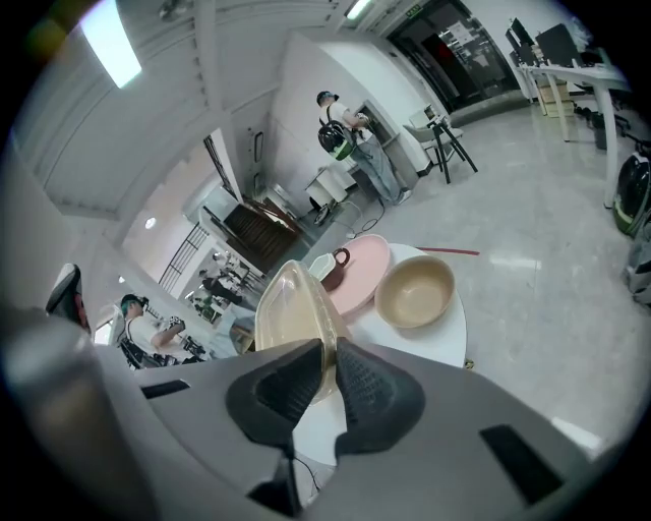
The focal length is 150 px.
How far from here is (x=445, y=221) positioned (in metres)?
1.240

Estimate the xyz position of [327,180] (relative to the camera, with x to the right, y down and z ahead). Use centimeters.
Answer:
(-4.2, -175.7, 308.8)

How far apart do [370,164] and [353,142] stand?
1.240 feet

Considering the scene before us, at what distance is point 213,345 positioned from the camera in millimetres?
1449

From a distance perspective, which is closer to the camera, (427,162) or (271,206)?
(427,162)

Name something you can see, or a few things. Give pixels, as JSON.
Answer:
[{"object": "container", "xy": [289, 315]}]

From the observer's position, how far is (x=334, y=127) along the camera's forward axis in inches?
55.87

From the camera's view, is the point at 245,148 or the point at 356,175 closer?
the point at 356,175

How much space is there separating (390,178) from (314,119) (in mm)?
1995

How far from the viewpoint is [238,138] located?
8.918ft

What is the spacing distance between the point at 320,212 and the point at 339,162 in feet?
3.928

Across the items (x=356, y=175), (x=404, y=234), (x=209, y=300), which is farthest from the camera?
(x=356, y=175)

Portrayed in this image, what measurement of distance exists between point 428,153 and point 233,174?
4544mm

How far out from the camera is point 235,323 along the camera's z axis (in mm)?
1723

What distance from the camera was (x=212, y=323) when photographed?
75.15 inches

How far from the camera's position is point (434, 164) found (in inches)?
79.12

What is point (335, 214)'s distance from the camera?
296.1cm

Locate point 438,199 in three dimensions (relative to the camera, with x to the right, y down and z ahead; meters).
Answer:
(1.261, -0.717, 1.483)
